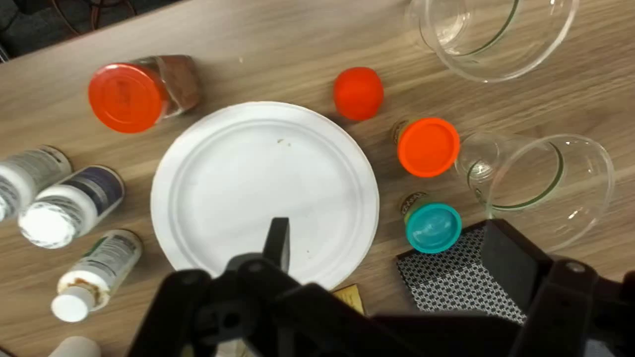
<question>Does the red-orange ball stretch wider than 0.7 inches? Return a boolean.</question>
<answer>True</answer>
<question>checking depth order, the red-orange ball or the white plate nearer the camera?</question>
<answer>red-orange ball</answer>
<question>what's the real distance the white plate located at (x=263, y=162) to the red-orange ball located at (x=358, y=88)
Give it in inches.</question>
<answer>4.6</answer>
